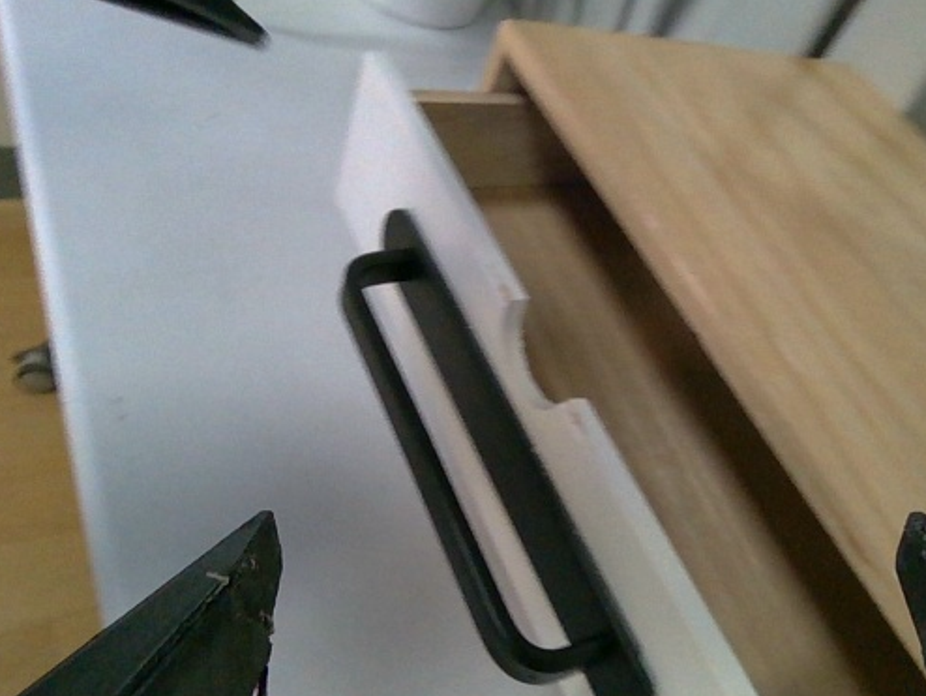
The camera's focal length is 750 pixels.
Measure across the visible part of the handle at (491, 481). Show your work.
True size: about 3.9 cm
Endpoints: (430, 513), (537, 458)
Size in pixels = sqrt((537 - 430)^2 + (513 - 458)^2) = 120 px
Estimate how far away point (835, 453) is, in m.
0.239
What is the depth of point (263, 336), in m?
0.447
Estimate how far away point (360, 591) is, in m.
0.373
